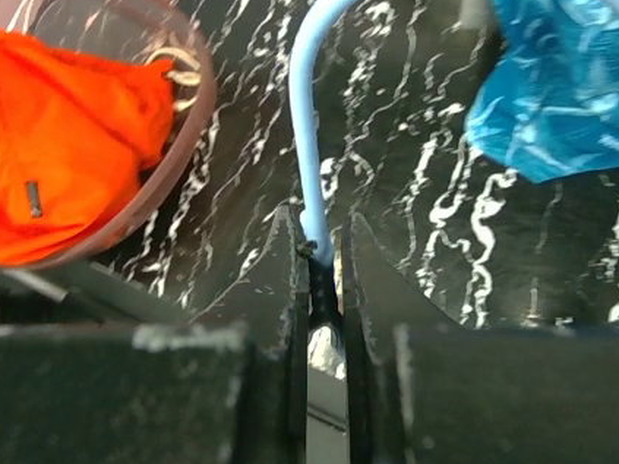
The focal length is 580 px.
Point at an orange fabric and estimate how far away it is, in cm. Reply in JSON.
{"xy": [72, 123], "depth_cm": 58.9}
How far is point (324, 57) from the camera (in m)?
0.659
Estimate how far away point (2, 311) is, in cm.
61.5
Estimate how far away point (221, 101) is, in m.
0.688
